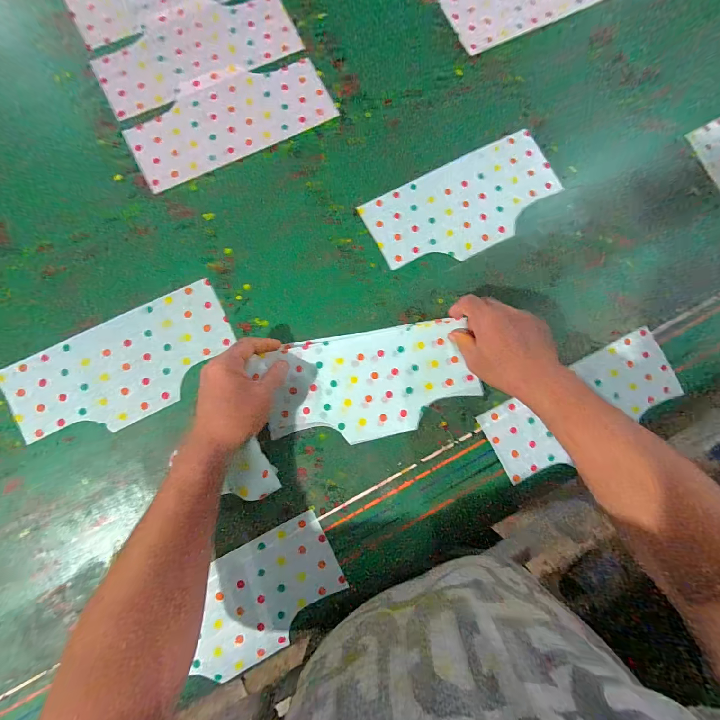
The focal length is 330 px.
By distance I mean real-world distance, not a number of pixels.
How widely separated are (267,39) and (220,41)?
7.2cm

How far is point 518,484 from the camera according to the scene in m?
0.445

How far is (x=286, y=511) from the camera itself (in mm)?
420

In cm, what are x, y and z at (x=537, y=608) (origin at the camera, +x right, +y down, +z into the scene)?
(15.7, 21.9, 29.2)

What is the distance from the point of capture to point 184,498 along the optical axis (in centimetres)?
32.2

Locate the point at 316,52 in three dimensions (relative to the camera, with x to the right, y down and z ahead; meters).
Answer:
(-0.066, -0.467, 0.502)

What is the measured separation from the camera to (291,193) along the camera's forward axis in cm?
47.0

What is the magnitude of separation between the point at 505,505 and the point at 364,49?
2.304ft

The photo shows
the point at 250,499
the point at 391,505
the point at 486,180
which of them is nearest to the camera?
the point at 250,499

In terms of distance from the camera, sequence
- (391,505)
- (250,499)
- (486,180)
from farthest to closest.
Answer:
1. (486,180)
2. (391,505)
3. (250,499)

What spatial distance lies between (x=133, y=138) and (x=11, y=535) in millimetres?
546

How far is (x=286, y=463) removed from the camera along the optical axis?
16.51 inches

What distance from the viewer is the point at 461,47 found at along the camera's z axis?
524mm

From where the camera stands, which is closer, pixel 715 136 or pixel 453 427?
pixel 453 427

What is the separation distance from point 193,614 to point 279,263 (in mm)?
405

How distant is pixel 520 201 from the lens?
0.494m

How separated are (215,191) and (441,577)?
559 mm

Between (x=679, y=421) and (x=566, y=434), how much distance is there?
0.798 ft

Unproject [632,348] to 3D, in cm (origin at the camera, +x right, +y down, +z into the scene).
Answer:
(39.6, -1.7, 48.2)

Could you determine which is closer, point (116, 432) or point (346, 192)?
point (116, 432)

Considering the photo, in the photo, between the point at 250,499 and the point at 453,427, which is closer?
the point at 250,499

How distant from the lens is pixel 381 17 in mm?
519

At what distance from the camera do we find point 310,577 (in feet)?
1.381
